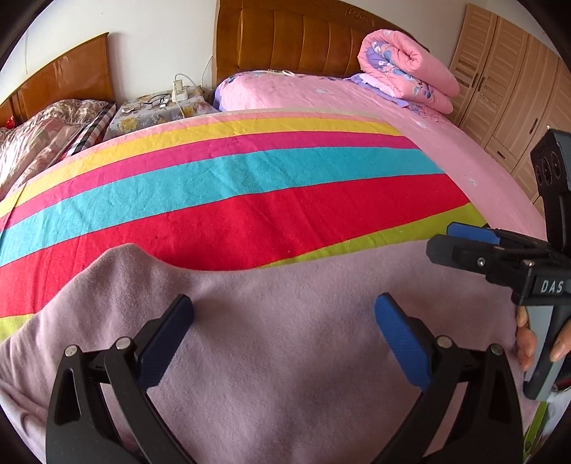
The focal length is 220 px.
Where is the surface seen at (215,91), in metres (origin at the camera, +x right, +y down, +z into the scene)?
(-0.368, -0.758, 0.963)

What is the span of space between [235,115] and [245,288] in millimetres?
246

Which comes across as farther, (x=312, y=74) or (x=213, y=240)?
(x=312, y=74)

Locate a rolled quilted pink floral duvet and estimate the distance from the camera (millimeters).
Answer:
(407, 67), 776 millimeters

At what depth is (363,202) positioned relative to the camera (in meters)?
0.189

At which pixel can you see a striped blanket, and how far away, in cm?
[231, 200], 16.8 cm

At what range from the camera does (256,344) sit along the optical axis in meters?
0.093

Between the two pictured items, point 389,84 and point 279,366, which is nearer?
point 279,366

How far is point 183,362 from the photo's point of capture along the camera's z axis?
0.082 metres

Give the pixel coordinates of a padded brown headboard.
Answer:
[303, 40]

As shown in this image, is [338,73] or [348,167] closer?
[348,167]

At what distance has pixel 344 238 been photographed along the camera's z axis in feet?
0.525

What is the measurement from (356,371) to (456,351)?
0.164 feet

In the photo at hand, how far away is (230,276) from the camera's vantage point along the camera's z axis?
0.117 m

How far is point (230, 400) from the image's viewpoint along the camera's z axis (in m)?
0.075

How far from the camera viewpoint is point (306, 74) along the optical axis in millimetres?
1052

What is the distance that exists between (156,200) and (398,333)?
0.609 ft

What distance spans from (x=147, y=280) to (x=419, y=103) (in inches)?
57.50

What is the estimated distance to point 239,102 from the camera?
0.706m

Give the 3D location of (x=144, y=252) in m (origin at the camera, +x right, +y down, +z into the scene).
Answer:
(-0.082, 0.010, 0.111)
